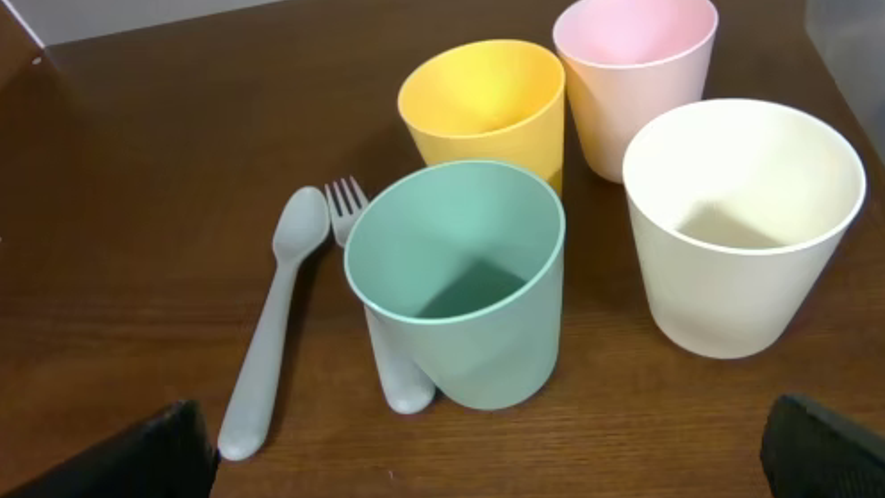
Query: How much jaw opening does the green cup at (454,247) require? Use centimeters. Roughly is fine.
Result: 7 cm
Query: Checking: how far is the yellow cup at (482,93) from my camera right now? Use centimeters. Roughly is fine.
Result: 30 cm
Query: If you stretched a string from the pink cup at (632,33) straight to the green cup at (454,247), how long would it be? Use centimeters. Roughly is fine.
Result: 16 cm
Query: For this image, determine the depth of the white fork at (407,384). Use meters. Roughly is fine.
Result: 0.25 m
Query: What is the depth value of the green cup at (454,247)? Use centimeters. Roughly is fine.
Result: 25 cm
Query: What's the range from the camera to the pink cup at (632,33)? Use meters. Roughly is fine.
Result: 0.31 m
